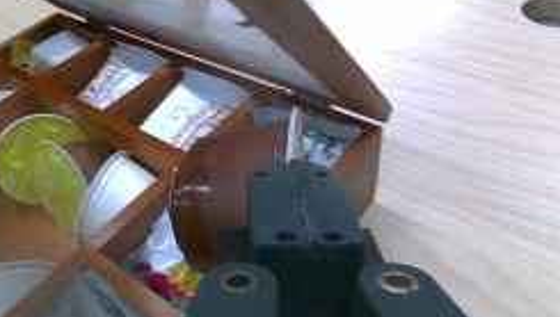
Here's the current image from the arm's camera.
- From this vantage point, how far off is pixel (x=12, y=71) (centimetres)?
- Roughly 30.5 centimetres
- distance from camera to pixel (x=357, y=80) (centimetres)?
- Roughly 20.0 centimetres
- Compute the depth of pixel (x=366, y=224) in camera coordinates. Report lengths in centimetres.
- Roughly 26.3 centimetres
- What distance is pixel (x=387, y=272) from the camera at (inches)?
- Roughly 2.9 inches
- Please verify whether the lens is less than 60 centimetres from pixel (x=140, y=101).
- Yes
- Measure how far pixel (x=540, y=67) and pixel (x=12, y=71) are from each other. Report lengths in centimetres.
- Roughly 34.8 centimetres
